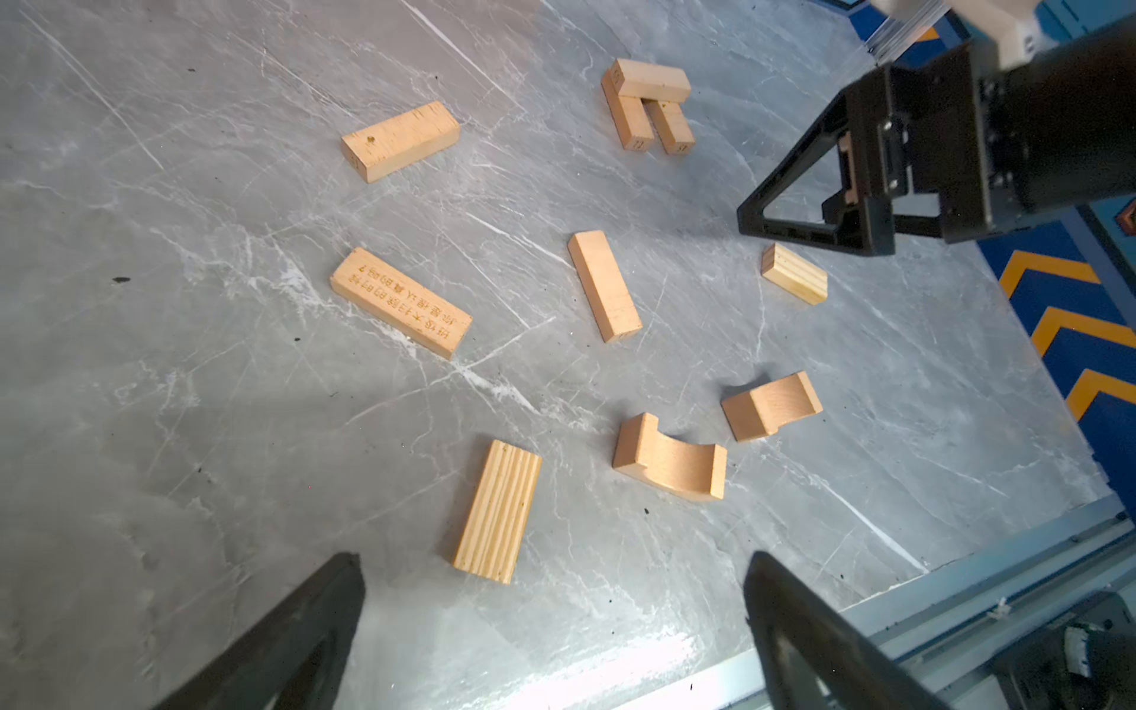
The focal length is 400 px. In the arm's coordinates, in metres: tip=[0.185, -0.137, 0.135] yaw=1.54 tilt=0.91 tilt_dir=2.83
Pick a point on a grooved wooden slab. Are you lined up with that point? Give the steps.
Grooved wooden slab: at (503, 501)
Spot straight below the gripper: (471, 552)
Error right in the image ≈ 0.014 m
Error up in the image ≈ 0.022 m
Image right, in the arm's axes = (cos(yaw), sin(yaw)) = (cos(1.54), sin(1.54)) = (0.031, 1.000)
Image up, in the arm's axes = (-sin(yaw), cos(yaw)) = (-1.000, 0.031)
Move = error right * image right + error up * image up = 0.014 * (0.031, 1.000) + 0.022 * (-1.000, 0.031) = (-0.022, 0.015) m
Target = tip + move = (0.185, -0.137) + (-0.022, 0.015) = (0.163, -0.122) m
Distance to move = sqrt((-0.022)^2 + 0.015^2) = 0.027 m
Lined up (within 0.02 m)? 0.027 >= 0.02, so no
